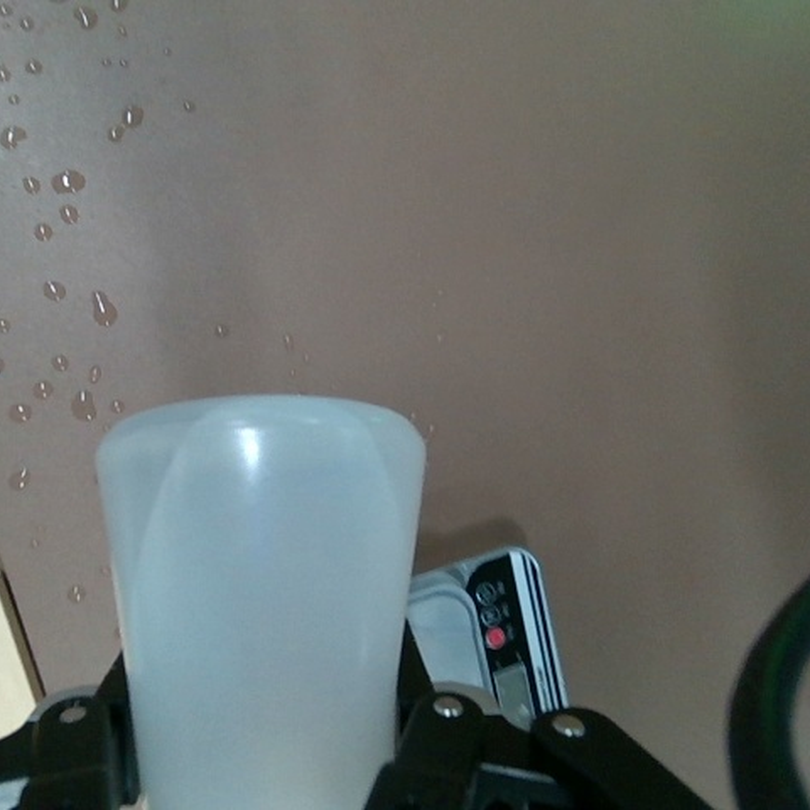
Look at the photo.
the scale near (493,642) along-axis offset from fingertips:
21.9 cm
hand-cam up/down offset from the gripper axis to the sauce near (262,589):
up by 3.4 cm
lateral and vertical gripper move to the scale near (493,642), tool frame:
right by 11.9 cm; down by 10.9 cm
